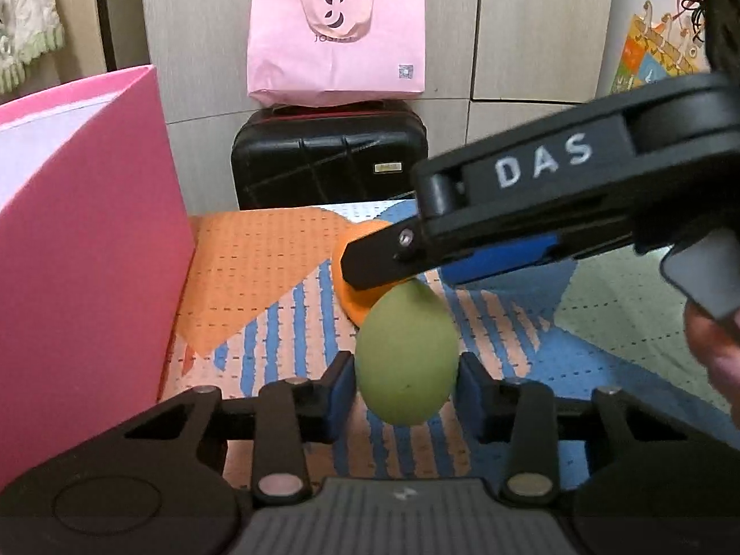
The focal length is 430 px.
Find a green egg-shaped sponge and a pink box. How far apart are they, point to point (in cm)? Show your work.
Green egg-shaped sponge: pixel (405, 367), depth ~ 13.9 cm
Pink box: pixel (85, 253), depth ~ 10.7 cm
Gap across the image ~ 10.7 cm
Depth gap = 13.9 - 10.7 = 3.2 cm
Distance = sqrt(gap across the image**2 + depth gap**2) = sqrt(10.7**2 + 3.2**2) = 11.2 cm
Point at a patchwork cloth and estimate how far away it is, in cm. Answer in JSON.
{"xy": [261, 276], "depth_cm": 21.7}
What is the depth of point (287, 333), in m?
0.19
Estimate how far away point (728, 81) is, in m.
0.06
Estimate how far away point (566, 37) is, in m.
0.84
